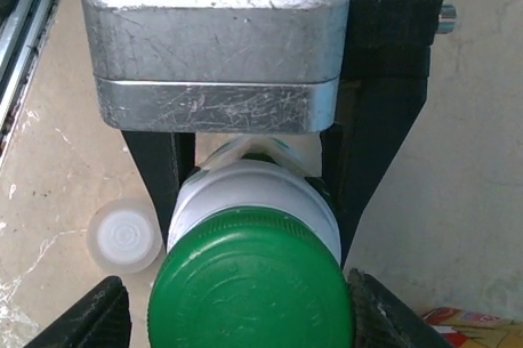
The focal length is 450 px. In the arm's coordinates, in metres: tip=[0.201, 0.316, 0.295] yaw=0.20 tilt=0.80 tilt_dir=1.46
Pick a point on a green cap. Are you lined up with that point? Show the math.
Green cap: at (251, 329)
Spot straight below the gripper: (237, 298)
Gap right in the image ≈ -0.001 m
Gap up in the image ≈ -0.005 m
Image right, in the arm's axes = (cos(yaw), sin(yaw)) = (cos(0.20), sin(0.20)) = (0.980, 0.199)
Image up, in the arm's axes = (-sin(yaw), cos(yaw)) = (-0.199, 0.980)
Move = gap right * image right + gap up * image up = -0.001 * (0.980, 0.199) + (-0.005) * (-0.199, 0.980) = (0.000, -0.005) m
Target = tip + move = (0.201, 0.316) + (0.000, -0.005) = (0.201, 0.311) m
Length of the move = sqrt(0.000^2 + (-0.005)^2) = 0.005 m
Lined up (within 0.02 m)? 0.005 < 0.02, so yes
